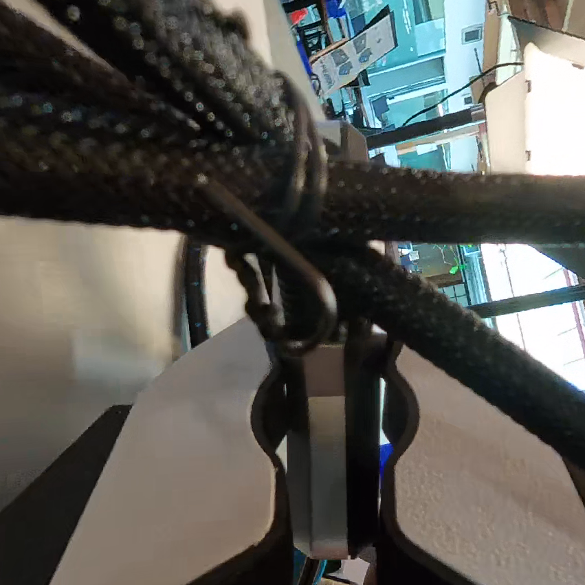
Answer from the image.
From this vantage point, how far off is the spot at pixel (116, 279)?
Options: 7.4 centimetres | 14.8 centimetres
14.8 centimetres
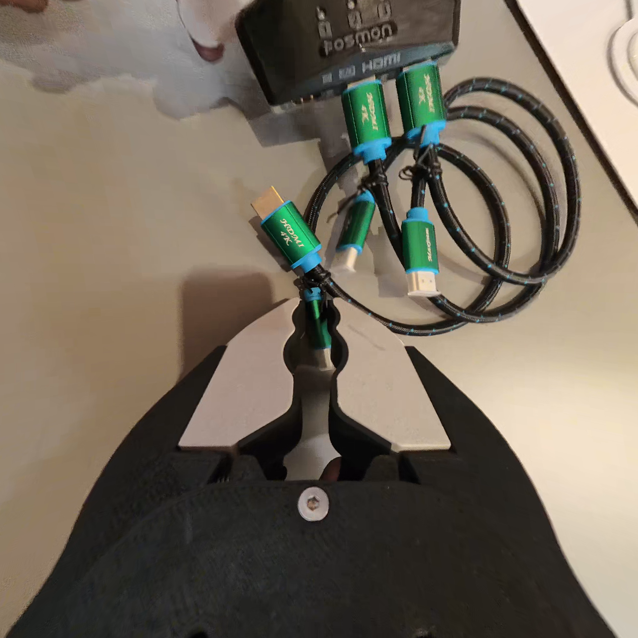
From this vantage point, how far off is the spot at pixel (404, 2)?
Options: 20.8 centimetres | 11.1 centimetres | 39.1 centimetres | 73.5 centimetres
11.1 centimetres
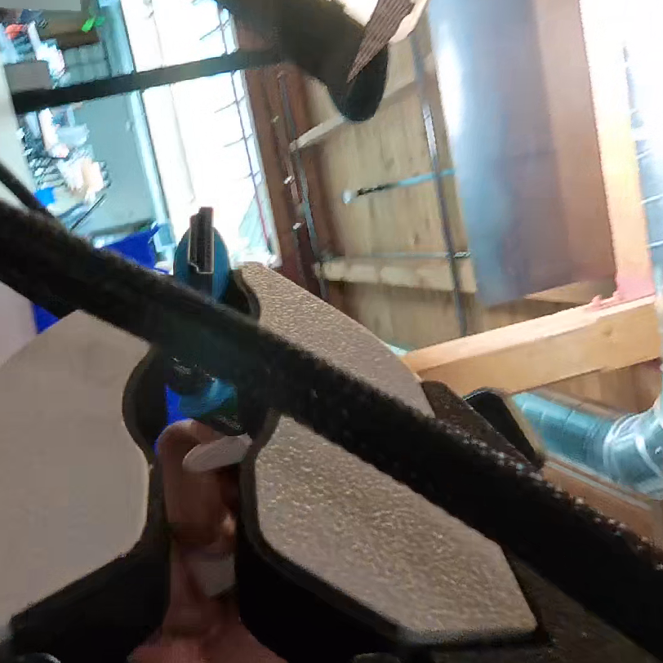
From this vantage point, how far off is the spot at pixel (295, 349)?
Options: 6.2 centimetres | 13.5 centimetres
6.2 centimetres
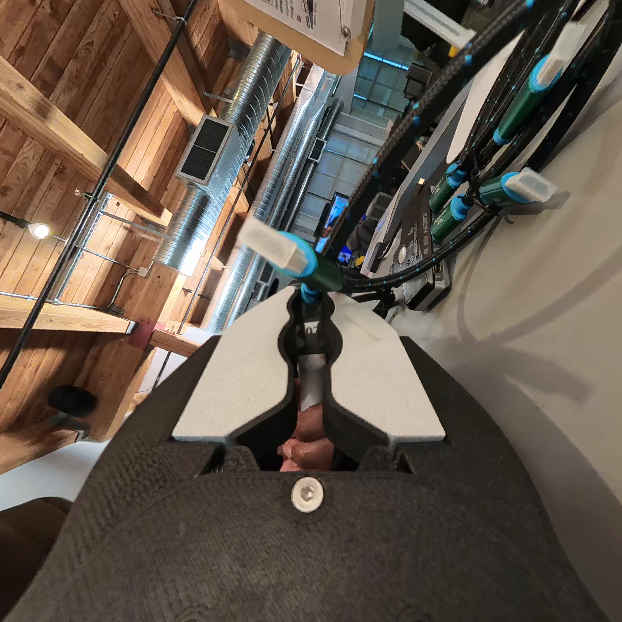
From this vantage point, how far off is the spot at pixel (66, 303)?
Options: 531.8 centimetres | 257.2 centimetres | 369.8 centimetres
257.2 centimetres
